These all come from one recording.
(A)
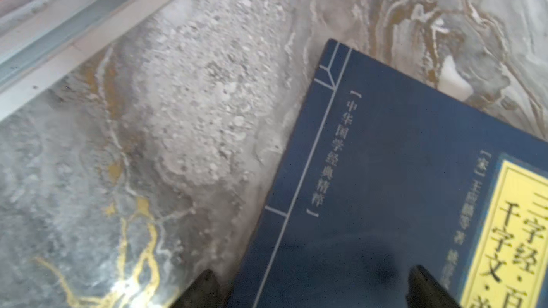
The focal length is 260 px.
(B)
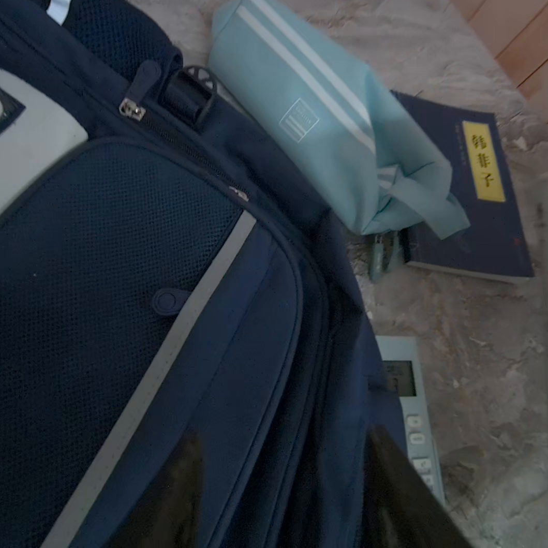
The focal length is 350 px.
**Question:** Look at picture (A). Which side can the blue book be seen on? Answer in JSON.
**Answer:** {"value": "right"}

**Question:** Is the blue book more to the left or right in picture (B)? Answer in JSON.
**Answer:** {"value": "right"}

